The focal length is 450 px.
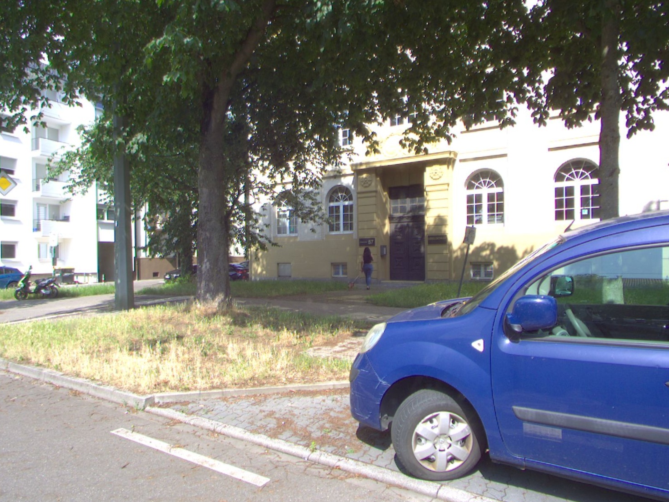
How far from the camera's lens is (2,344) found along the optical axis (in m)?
6.41

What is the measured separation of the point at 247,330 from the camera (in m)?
8.14

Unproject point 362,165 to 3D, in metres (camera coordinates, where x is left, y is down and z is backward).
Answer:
(-1.26, -3.80, -20.81)

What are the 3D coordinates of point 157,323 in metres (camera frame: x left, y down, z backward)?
(3.49, 1.38, -8.49)

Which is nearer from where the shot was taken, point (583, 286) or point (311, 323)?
point (583, 286)

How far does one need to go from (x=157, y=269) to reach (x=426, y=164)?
86.2 ft

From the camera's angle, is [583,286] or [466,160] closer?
[583,286]

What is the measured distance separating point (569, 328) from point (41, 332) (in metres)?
7.73

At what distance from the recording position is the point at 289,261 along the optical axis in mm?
23517

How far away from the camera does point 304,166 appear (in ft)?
48.0

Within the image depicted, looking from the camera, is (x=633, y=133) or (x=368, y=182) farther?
(x=368, y=182)

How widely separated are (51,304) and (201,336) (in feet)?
31.5

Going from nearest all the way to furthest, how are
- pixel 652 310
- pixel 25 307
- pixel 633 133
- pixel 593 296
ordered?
pixel 593 296 < pixel 652 310 < pixel 633 133 < pixel 25 307

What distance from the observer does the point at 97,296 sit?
17081 mm

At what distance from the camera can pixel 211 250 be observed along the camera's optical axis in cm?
960

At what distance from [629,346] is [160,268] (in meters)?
37.6

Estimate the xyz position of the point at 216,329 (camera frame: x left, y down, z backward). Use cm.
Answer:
(220, 141, -812)

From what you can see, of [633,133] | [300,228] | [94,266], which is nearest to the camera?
[633,133]

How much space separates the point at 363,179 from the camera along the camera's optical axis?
2106 cm

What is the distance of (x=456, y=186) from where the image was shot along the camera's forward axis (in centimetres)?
1943

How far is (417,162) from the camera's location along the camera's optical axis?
19755 millimetres

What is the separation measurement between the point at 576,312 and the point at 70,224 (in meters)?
35.9

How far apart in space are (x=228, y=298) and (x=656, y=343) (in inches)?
309
